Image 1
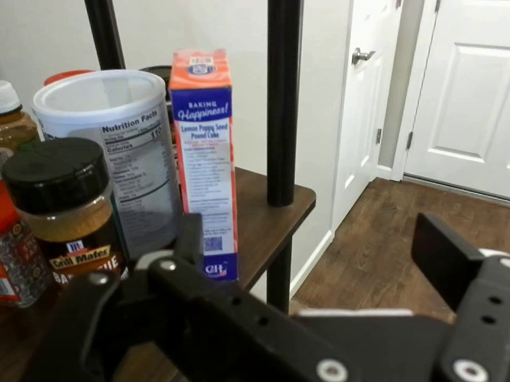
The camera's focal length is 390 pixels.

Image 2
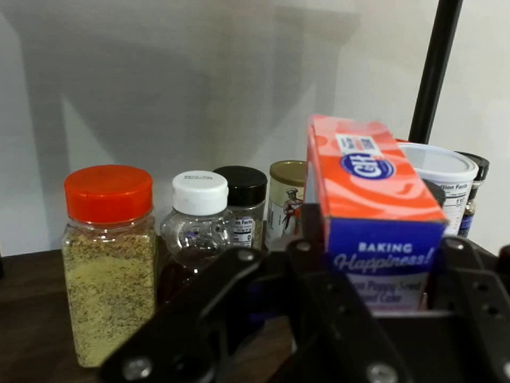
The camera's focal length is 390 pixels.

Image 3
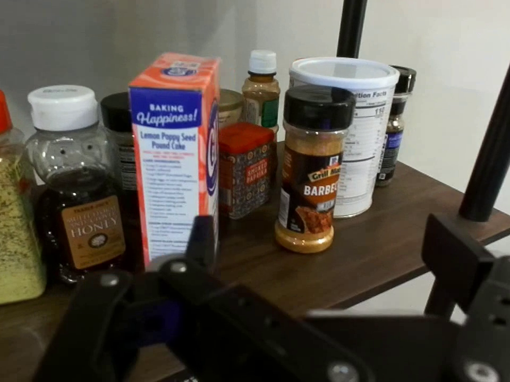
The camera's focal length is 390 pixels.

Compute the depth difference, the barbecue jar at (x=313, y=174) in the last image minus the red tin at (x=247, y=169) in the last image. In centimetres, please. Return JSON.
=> {"value_cm": -6.0}
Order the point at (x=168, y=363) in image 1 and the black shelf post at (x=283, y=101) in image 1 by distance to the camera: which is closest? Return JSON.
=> {"value": "point at (x=168, y=363) in image 1"}
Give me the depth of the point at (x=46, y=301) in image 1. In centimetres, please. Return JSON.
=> {"value_cm": 30.4}
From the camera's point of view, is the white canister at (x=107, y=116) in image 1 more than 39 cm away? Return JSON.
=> {"value": false}
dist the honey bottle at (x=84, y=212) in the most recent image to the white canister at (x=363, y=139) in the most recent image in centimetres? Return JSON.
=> {"value_cm": 24.4}
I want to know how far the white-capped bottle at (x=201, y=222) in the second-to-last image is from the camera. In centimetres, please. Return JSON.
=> {"value_cm": 27.7}
